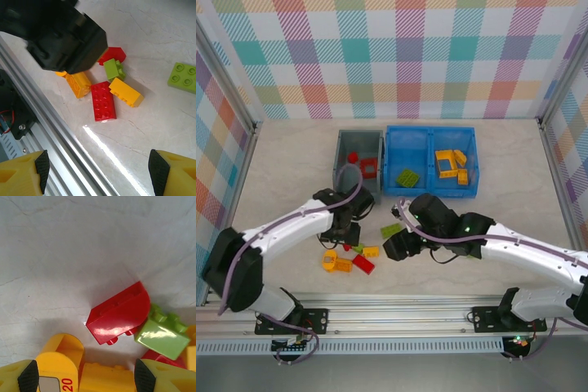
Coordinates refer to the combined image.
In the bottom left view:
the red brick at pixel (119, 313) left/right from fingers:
right: 0.023 m
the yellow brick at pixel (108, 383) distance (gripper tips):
0.064 m
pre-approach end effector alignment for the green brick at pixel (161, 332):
right: 0.050 m, up: 0.000 m
